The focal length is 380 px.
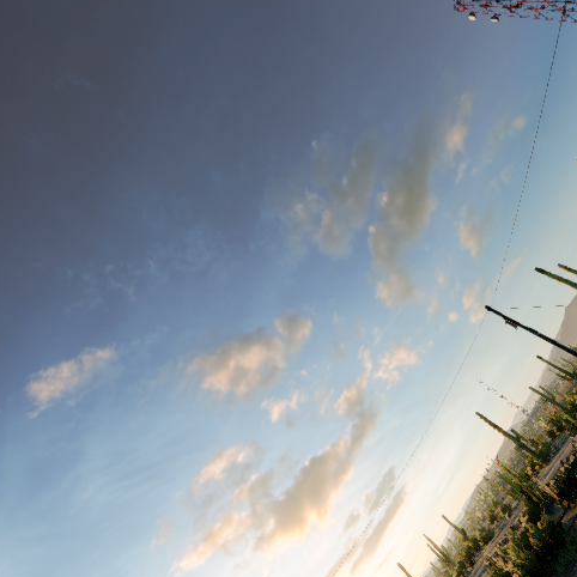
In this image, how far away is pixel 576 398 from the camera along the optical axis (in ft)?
187

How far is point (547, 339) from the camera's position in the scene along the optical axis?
20.8 metres

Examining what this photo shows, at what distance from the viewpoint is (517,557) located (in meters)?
18.0

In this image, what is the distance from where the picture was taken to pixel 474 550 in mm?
74842

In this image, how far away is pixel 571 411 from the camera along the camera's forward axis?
62775 mm
